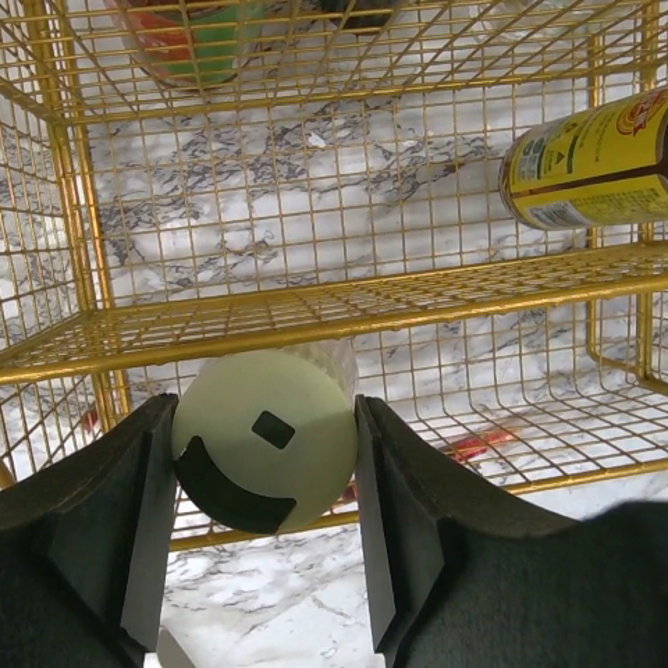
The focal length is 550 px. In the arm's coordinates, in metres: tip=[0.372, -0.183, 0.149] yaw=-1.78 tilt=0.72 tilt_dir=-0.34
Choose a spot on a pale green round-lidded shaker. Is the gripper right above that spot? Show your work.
Pale green round-lidded shaker: pixel (260, 432)
Going straight down, the gripper lands at: (267, 409)
Offset right in the picture ≈ -0.004 m
Offset up in the picture ≈ 0.002 m
Picture right, in the arm's axes = (cos(yaw), sin(yaw)) = (cos(-1.78), sin(-1.78)) = (-0.208, -0.978)
Picture up, in the arm's axes = (-sin(yaw), cos(yaw)) = (0.978, -0.208)
Move = offset right * picture right + offset up * picture up = -0.004 * (-0.208, -0.978) + 0.002 * (0.978, -0.208) = (0.003, 0.003) m
Target = tip + move = (0.372, -0.183) + (0.003, 0.003) = (0.375, -0.180) m
Distance to move = sqrt(0.003^2 + 0.003^2) = 0.004 m
Lined up (within 0.02 m)? 0.004 < 0.02, so yes
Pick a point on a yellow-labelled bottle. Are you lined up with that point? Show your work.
Yellow-labelled bottle: pixel (622, 155)
Going straight down, the gripper lands at: (267, 409)
Offset right in the picture ≈ 0.102 m
Offset up in the picture ≈ 0.070 m
Picture right, in the arm's axes = (cos(yaw), sin(yaw)) = (cos(-1.78), sin(-1.78)) = (-0.208, -0.978)
Picture up, in the arm's axes = (-sin(yaw), cos(yaw)) = (0.978, -0.208)
Move = offset right * picture right + offset up * picture up = 0.102 * (-0.208, -0.978) + 0.070 * (0.978, -0.208) = (0.047, -0.114) m
Target = tip + move = (0.372, -0.183) + (0.047, -0.114) = (0.419, -0.297) m
Distance to move = sqrt(0.047^2 + (-0.114)^2) = 0.123 m
Lined up (within 0.02 m)? 0.123 >= 0.02, so no
